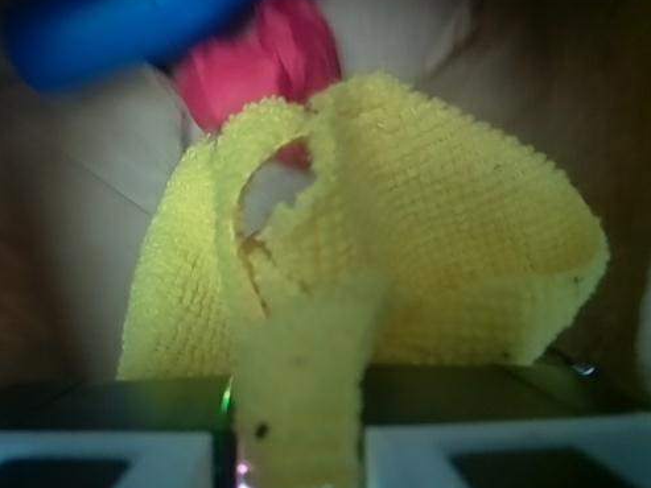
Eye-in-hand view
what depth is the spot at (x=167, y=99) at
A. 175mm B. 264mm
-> A
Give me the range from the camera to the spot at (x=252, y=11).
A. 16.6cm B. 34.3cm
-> A
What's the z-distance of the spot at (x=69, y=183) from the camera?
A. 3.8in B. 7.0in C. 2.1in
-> B
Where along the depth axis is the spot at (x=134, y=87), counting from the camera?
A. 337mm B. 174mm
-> B
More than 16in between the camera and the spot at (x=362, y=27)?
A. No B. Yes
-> A
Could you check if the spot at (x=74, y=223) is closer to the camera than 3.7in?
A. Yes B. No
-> B
